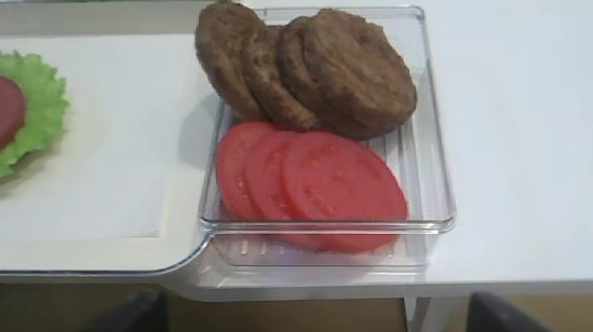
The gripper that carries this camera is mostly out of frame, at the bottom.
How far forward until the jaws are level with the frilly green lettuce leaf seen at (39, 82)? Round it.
~27 centimetres
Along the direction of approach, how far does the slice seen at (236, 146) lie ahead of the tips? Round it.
~19 centimetres
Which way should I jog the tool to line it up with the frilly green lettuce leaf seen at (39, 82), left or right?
Left
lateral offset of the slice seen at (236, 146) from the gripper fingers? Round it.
5 centimetres left
